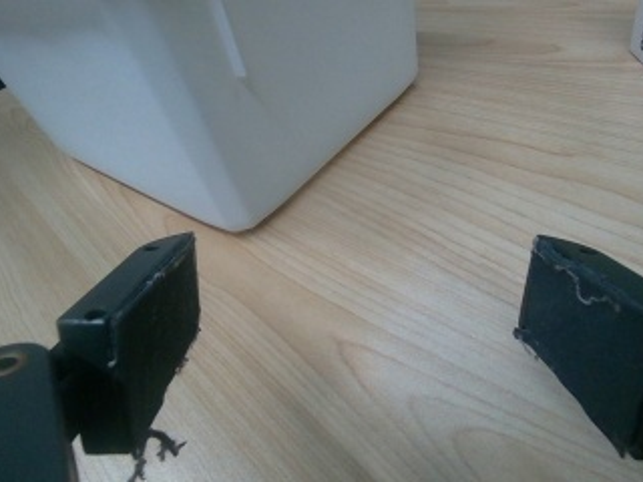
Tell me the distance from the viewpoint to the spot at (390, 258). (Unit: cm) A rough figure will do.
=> Approx. 17 centimetres.
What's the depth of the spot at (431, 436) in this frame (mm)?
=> Approx. 121 millimetres.
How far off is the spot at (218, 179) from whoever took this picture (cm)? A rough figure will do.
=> Approx. 17 centimetres.
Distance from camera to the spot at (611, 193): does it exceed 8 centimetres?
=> Yep.
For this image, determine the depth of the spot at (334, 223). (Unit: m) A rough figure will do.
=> Approx. 0.19 metres.
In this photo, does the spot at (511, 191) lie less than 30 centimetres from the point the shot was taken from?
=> Yep.
